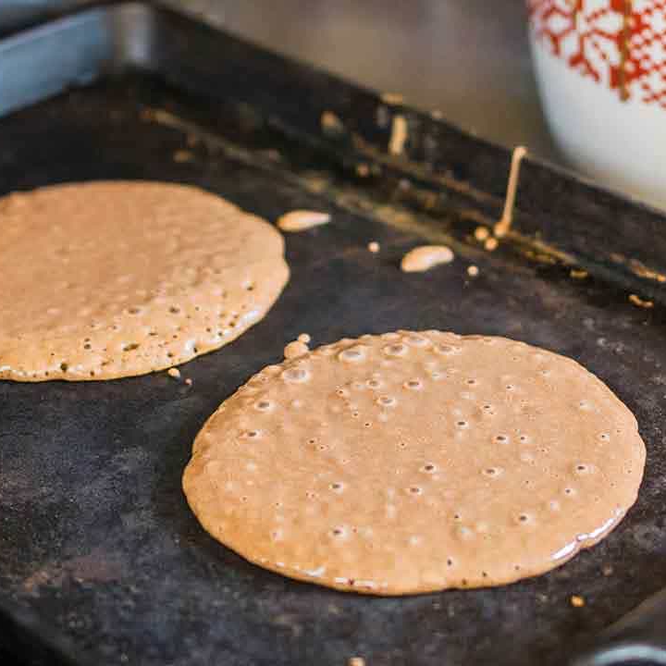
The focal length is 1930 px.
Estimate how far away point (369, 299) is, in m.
0.578
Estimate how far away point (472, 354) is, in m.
0.547
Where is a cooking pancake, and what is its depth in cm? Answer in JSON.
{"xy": [417, 462], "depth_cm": 50.5}
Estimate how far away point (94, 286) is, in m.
0.581
